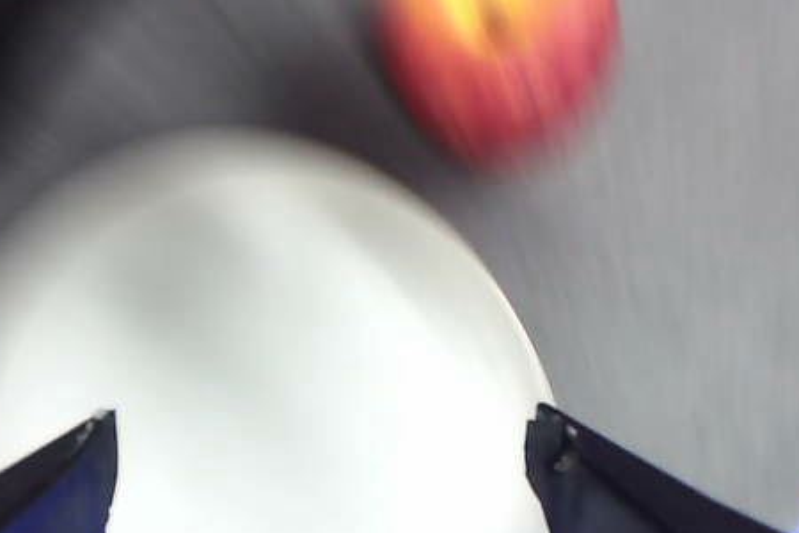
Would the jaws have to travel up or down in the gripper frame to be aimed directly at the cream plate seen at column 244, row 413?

down

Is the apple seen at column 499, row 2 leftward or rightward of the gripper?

right

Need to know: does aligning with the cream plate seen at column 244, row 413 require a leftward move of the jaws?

yes

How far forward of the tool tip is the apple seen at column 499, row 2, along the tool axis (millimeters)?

132 mm

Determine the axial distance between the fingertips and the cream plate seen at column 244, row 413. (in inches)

5.5 in

